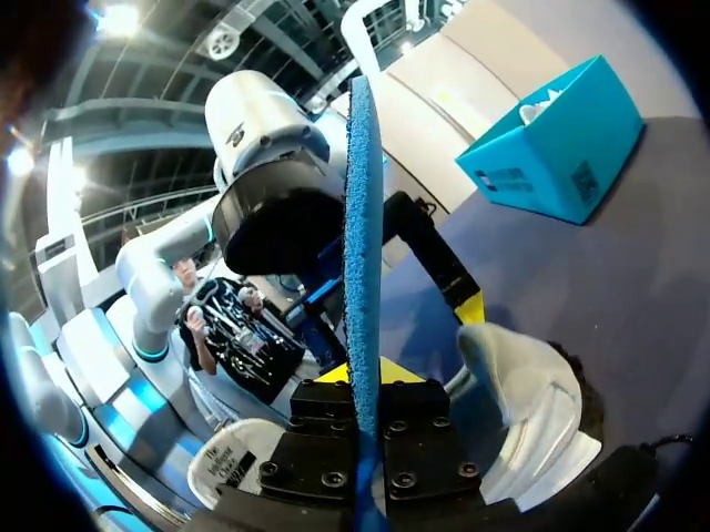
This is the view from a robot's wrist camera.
(1) Of pixel (482, 129) and pixel (505, 327), which is a longer way from the camera?
Solution: Pixel (482, 129)
(2) How far from the camera would you say pixel (301, 274) is? (in inches)
Solution: 6.4 inches
(3) How far is pixel (224, 252) from where the picture was taken? (in inches)
Solution: 3.6 inches
(4) Pick the nearer of pixel (343, 420) and pixel (405, 106).
Solution: Pixel (343, 420)
(5) Distance, pixel (343, 420) to pixel (224, 252)? (in inches)
Solution: 3.4 inches
(6) Checking: how far is pixel (458, 297) from my camera right now? (in inches)
Solution: 5.0 inches
